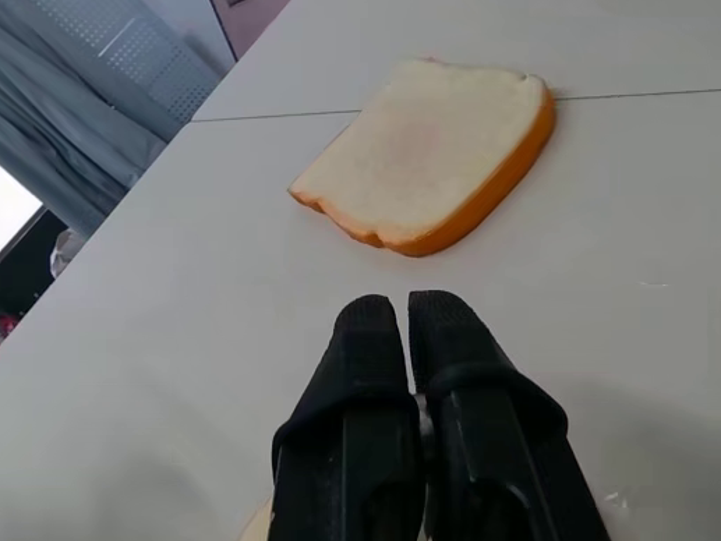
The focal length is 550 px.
Question: At what distance from the camera does pixel <59, 174> appear? (Unit: centimetres) Format: JSON
Answer: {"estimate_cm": 122.4}

Question: For this image, determine the depth of pixel <31, 174>. (Unit: centimetres) Format: JSON
Answer: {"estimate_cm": 120.3}

Question: camera-to-pixel <520, 202> minus camera-to-pixel <388, 314>? (Unit: centimetres) Format: JSON
Answer: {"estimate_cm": 13.7}

